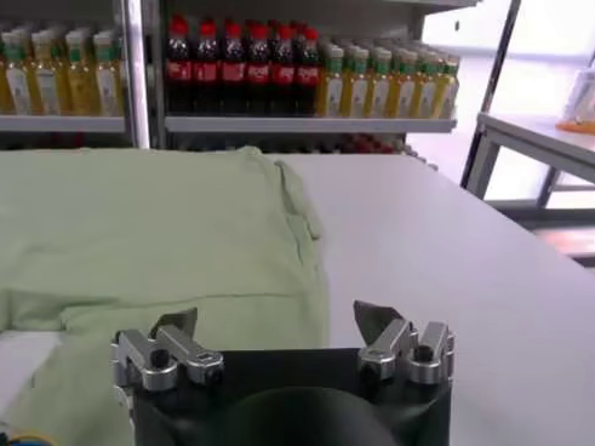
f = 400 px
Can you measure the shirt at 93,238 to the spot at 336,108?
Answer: about 95 cm
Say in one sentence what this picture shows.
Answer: A robot or hand-held gripper faces a light green cloth on a white table, with shelves of bottled drinks in the background.
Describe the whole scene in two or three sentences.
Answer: A pale green piece of fabric, possibly a garment, lies spread on a white table, with a black and metal gripper visible at the bottom edge. Behind the table, shelves hold rows of dark bottles with red caps and labels, along with bottles of yellowish liquid. Another table or rack stands on the right in front of a bright background.
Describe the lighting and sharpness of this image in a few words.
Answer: Brightly lit but slightly blurry, with overexposed areas at right.
